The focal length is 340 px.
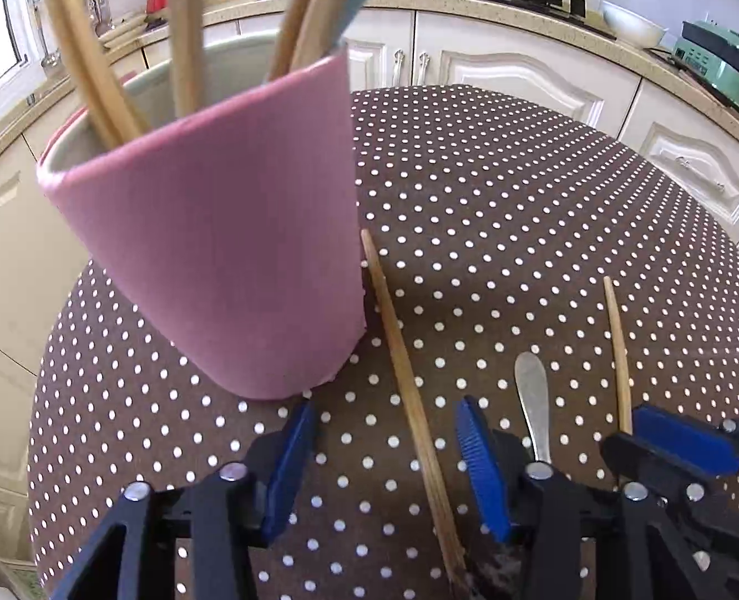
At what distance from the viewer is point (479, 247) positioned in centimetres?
16.1

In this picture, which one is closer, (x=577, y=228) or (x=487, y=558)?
(x=487, y=558)

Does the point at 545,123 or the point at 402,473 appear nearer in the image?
the point at 402,473

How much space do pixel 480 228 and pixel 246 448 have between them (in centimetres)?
14.9

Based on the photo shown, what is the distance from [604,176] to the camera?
20.6 cm

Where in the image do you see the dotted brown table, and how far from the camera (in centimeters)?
[520, 182], 19.3 centimeters

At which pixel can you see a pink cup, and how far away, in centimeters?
(214, 242), 5.5 centimeters

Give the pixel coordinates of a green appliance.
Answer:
(724, 60)

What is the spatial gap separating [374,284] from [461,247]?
0.05 m

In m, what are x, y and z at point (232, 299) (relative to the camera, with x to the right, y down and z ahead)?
(-0.029, 0.000, 0.069)

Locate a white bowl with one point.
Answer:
(633,25)

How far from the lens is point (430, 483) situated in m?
0.10

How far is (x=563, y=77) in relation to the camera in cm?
41.8

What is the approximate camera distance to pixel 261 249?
0.06m

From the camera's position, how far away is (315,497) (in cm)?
10.2

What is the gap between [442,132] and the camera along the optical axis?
8.92 inches

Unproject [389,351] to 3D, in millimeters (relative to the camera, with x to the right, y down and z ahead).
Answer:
(8, 20, 132)

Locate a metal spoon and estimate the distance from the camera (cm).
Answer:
[531, 392], 11.9 cm

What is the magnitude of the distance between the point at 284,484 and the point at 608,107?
2.203ft

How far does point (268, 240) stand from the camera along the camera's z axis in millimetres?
62

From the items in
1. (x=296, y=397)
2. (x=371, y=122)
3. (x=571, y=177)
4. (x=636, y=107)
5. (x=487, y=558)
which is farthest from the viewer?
(x=636, y=107)

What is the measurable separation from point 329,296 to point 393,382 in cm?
4.9
